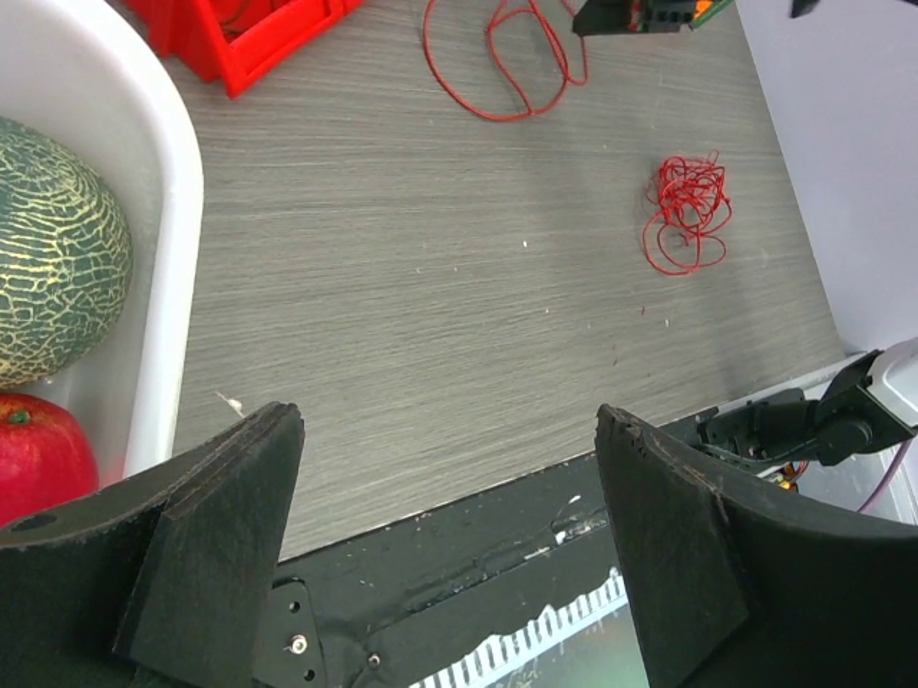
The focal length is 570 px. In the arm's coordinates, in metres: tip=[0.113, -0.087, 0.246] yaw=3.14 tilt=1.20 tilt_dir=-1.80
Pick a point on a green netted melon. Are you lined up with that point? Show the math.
Green netted melon: pixel (65, 237)
Going straight down, the gripper lands at: (258, 462)
Gap right in the picture: about -0.104 m
Gap up in the picture: about 0.078 m
Picture right, in the arm's axes = (cos(yaw), sin(yaw)) = (cos(3.14), sin(3.14)) = (-1.000, 0.002)
Picture up, in the arm's axes = (-sin(yaw), cos(yaw)) = (-0.002, -1.000)
Move = gap right * picture right + gap up * picture up = -0.104 * (-1.000, 0.002) + 0.078 * (-0.002, -1.000) = (0.104, -0.078) m
New position = tip + move = (0.113, -0.087) + (0.104, -0.078) = (0.217, -0.165) m
Length of the move = sqrt(0.104^2 + (-0.078)^2) = 0.130 m
Lined up (within 0.02 m)? 0.130 >= 0.02, so no
